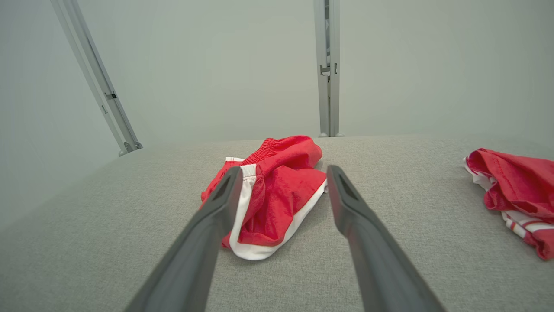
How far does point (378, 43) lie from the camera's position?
68.3 centimetres

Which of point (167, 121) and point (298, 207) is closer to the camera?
point (298, 207)

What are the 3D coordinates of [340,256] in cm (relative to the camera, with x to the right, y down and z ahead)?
(7.1, 11.1, 23.5)

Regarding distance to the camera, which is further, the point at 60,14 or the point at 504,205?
the point at 60,14

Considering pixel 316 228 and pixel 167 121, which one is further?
pixel 167 121

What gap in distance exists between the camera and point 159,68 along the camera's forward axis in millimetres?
923

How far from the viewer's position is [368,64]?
2.354 feet

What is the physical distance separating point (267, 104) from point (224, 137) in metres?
0.269

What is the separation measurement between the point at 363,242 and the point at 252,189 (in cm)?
18.2

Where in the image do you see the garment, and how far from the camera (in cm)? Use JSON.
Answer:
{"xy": [272, 195], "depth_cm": 26.2}

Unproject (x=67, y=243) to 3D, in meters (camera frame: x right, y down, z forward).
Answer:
(-0.326, 0.137, 0.318)

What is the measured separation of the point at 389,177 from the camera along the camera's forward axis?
337 mm

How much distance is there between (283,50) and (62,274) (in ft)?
2.622

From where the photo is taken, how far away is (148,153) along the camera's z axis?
0.600 metres

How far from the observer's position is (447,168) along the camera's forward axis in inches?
13.47

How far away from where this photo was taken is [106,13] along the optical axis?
85.9cm

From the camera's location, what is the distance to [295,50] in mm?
759

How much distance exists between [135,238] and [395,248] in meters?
0.351
